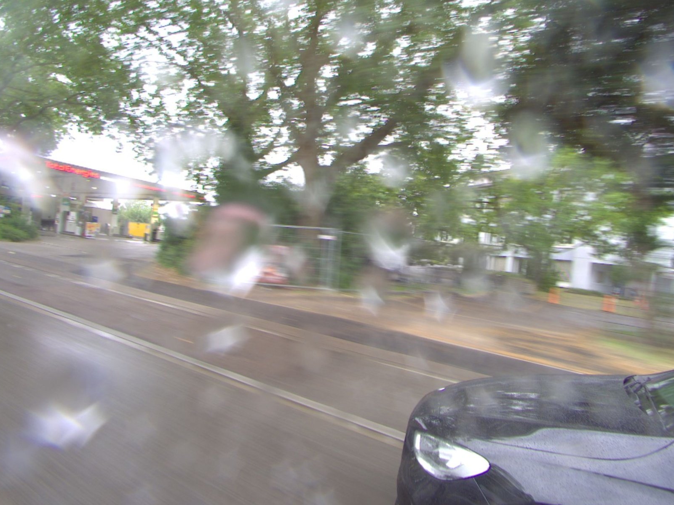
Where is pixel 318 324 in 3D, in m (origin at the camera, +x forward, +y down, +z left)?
(8.29, 1.39, 0.37)

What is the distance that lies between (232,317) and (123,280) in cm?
548

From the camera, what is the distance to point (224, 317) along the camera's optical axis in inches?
325

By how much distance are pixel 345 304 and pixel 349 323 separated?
8.33 ft

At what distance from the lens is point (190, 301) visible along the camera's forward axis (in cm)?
961

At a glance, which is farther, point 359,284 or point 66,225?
point 66,225

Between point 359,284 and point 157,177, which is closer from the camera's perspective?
point 359,284

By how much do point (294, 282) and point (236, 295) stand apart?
95.2 inches

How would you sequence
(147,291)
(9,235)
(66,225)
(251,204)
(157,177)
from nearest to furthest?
(147,291)
(251,204)
(9,235)
(157,177)
(66,225)

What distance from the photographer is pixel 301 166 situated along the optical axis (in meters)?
15.3

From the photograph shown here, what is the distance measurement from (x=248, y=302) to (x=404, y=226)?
1367 inches

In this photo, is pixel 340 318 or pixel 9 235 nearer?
pixel 340 318

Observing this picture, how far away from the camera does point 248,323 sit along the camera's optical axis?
7.87m

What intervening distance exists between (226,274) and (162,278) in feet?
7.41

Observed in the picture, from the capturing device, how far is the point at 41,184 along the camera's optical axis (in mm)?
47198

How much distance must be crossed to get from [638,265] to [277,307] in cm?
790

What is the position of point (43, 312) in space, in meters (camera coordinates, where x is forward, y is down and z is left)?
(7.24, 1.00, 5.10)

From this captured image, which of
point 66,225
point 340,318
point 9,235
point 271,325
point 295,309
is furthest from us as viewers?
point 66,225

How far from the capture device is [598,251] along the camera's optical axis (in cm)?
3062

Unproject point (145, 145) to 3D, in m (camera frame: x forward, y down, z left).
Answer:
(32.07, -7.84, 14.62)

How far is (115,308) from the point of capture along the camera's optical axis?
26.4 ft

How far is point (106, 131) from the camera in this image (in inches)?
1135

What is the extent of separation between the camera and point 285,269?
43.2ft
